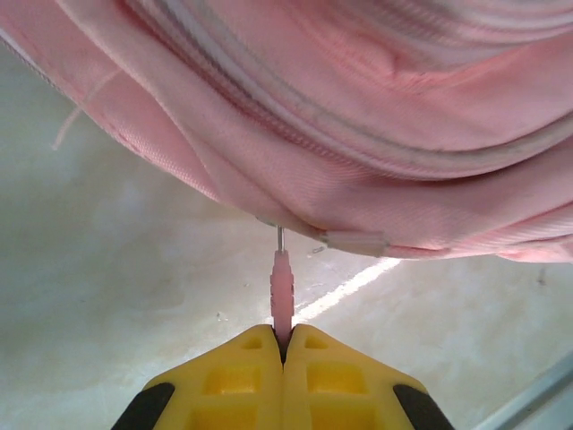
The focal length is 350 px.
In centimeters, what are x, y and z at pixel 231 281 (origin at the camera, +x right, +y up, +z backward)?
(-2.1, -2.7, -14.8)

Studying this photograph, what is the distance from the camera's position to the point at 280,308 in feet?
0.31

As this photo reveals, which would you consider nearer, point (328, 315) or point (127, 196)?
point (127, 196)

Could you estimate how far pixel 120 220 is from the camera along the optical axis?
0.14m

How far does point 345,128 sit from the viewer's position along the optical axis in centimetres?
9.5

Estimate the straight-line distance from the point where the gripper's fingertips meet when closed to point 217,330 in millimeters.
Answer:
62

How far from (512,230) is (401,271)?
0.236ft

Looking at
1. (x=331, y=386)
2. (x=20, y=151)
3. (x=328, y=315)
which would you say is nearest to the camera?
(x=331, y=386)

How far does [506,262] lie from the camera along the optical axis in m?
0.18

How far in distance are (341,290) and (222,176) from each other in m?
0.09

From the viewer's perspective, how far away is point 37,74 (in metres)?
0.13

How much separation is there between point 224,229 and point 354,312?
0.07 meters

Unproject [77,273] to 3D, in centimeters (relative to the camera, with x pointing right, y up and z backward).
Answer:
(-7.8, -2.1, -13.4)

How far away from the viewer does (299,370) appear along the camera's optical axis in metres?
0.07

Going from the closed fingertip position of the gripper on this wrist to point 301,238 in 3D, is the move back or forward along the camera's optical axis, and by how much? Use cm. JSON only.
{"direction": "forward", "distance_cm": 6.1}

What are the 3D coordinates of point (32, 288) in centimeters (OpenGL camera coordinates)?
(-9.3, -2.6, -13.0)

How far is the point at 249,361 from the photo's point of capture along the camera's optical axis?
0.238 feet

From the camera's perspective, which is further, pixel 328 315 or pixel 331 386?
pixel 328 315

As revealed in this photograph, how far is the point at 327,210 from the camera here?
9.9 centimetres

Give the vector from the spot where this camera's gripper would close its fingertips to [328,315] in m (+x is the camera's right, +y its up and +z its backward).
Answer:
(0.021, -0.010, -0.066)

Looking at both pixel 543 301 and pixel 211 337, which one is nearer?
pixel 211 337

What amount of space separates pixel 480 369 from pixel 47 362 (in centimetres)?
20.1

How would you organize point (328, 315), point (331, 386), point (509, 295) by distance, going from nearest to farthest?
point (331, 386) → point (328, 315) → point (509, 295)

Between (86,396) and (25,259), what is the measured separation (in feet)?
0.19

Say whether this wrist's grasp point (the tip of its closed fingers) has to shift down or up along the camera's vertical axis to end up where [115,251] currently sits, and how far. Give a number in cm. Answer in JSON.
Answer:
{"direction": "up", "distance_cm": 2.1}

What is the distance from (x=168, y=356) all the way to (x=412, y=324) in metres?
0.11

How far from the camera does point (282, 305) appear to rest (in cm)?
9.4
